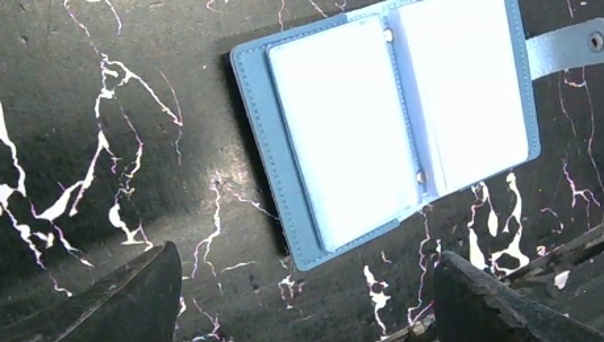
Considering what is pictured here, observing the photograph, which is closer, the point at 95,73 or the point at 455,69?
the point at 95,73

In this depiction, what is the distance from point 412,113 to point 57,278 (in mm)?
176

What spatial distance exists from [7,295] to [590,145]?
316 mm

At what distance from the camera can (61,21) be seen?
22.2 cm

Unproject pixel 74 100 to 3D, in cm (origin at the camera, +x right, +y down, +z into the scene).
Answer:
(-9.0, -2.8, 22.8)

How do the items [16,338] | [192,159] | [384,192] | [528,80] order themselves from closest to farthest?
[16,338] < [192,159] < [384,192] < [528,80]

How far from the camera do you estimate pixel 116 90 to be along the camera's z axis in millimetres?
233

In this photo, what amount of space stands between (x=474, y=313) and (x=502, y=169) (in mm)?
202

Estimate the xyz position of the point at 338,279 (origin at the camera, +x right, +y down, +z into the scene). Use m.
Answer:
(0.019, 0.055, 0.285)

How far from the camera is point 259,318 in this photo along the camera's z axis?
0.273 m

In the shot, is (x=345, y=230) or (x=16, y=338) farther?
(x=345, y=230)

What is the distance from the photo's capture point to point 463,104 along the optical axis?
282 mm

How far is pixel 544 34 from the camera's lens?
304 millimetres

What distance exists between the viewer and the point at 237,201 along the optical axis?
259 millimetres

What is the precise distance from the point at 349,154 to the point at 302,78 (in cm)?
4.2

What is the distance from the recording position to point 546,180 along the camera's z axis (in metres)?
0.326

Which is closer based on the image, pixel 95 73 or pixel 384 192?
pixel 95 73

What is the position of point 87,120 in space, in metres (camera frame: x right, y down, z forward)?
(-0.086, -0.020, 0.230)

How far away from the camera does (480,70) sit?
0.928 ft

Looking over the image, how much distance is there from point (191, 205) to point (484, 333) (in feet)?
0.557

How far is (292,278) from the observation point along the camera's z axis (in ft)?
0.905

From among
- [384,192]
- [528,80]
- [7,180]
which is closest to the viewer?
[7,180]
